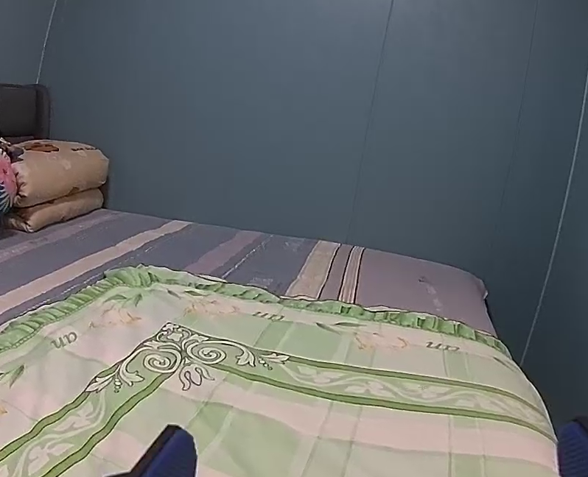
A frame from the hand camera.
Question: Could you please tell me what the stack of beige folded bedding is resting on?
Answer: The beige stack is resting on the bed, near the headboard.

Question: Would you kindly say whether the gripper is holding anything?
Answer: Nothing that can be seen.

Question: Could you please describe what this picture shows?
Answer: A bed with a striped sheet and a ruffled green and pale pink patterned cover stands against a blue-grey wall, with beige folded bedding at the left and dark blue gripper tips at the bottom edge.

Question: Estimate the distance from the camera to the spot at pixel (523, 170). [m]
Answer: Around 1.65 m

